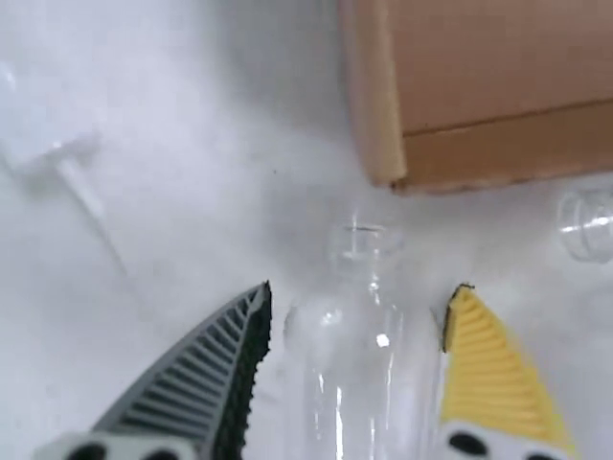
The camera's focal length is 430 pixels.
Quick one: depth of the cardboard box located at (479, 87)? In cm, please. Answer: 12 cm.
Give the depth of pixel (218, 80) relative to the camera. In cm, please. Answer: 12 cm.
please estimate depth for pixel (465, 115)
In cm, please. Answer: 12 cm.
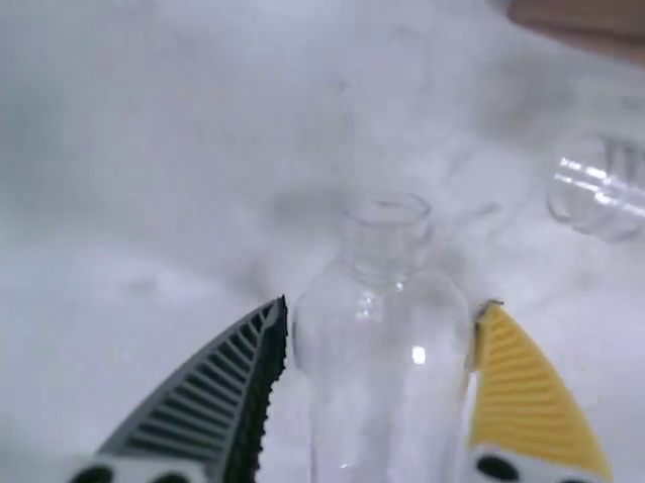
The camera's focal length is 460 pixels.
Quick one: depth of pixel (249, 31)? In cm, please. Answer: 10 cm.
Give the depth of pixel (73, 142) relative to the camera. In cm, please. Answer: 11 cm.
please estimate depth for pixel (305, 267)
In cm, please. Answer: 13 cm.
